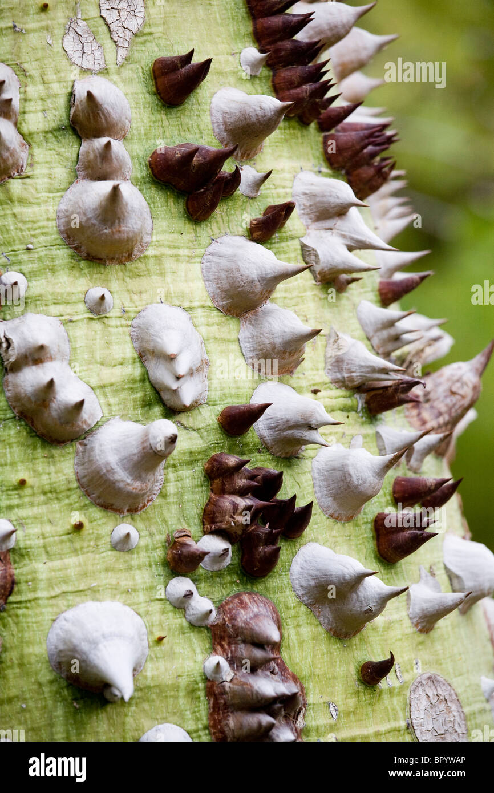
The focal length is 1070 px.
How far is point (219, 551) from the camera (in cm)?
34.5
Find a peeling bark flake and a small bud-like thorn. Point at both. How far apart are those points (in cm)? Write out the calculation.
Peeling bark flake: at (435, 711), depth ≈ 38.3 cm
Small bud-like thorn: at (188, 165), depth ≈ 36.3 cm
Offset across the image ≈ 21.0 cm
Depth offset = 38.3 − 36.3 = 2.0 cm
Distance = √(offset across the image² + depth offset²) = √(21.0² + 2.0²) = 21.1 cm
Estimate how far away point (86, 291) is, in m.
0.352
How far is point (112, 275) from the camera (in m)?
0.357
